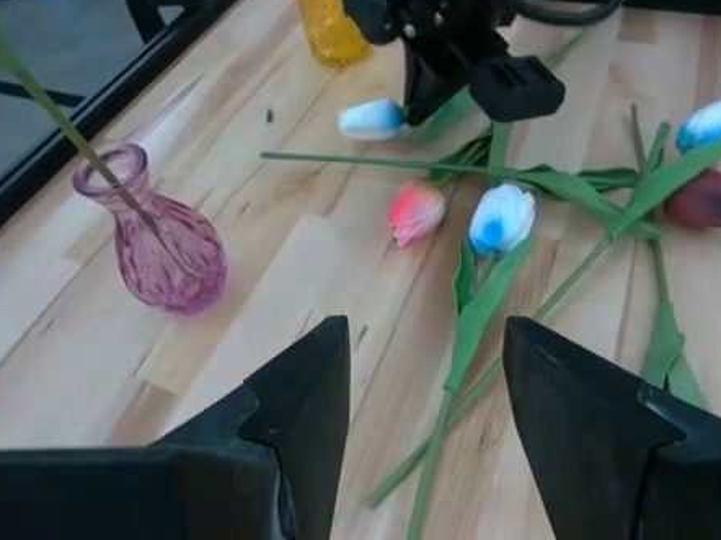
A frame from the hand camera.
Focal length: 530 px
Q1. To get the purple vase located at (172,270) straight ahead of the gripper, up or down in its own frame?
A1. down

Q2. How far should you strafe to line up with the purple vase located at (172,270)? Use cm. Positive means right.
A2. -12.8

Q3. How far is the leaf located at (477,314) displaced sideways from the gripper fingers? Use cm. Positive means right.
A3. 4.4

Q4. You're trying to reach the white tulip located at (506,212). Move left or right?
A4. right

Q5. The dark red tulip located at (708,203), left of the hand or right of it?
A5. right

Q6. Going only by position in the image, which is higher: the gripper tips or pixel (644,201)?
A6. pixel (644,201)

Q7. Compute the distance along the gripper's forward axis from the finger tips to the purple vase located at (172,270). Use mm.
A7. 180

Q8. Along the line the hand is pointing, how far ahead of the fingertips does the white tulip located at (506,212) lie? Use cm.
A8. 21.1

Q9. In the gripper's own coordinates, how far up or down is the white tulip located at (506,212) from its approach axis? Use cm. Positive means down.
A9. 3.2

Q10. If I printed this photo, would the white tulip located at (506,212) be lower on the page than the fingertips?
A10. no

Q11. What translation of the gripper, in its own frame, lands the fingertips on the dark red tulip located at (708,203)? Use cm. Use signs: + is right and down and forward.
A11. (18.4, 2.3, 20.5)

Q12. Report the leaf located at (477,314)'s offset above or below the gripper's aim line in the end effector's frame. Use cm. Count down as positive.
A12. 7.9

